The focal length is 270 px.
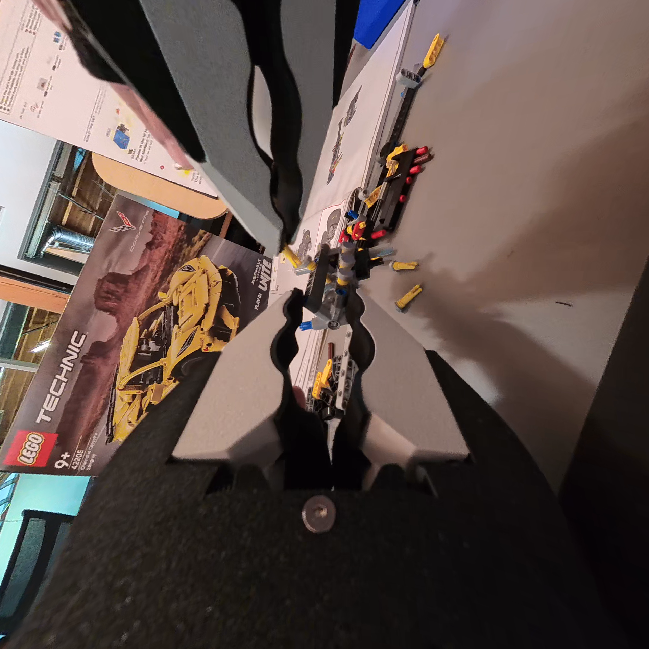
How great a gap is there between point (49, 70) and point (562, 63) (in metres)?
0.710

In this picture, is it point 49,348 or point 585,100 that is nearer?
point 585,100

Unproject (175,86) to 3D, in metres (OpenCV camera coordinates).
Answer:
(-0.040, -0.064, 0.073)

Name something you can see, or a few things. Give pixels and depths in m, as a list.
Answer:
- yellow pin (291, 254): 0.152 m
- grey table (526, 175): 0.140 m
- printed sheet (70, 88): 0.447 m
- lego set box (123, 333): 0.385 m

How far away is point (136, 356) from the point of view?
389 mm

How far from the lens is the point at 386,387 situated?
0.081 metres

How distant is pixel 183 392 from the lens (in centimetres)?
7.9

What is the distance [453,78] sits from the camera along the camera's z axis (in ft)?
0.719

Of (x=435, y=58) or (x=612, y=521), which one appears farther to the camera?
(x=435, y=58)

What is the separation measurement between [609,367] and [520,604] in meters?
0.075

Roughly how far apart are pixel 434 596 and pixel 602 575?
0.065 metres

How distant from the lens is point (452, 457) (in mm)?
63

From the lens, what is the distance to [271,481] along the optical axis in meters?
0.123

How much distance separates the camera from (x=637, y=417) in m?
0.072

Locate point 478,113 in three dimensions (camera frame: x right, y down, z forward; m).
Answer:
(0.103, -0.142, 0.183)

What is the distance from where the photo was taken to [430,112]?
233 millimetres

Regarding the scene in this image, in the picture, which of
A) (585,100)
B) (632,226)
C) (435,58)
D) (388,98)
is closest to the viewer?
(632,226)

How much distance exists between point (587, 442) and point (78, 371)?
19.26 inches
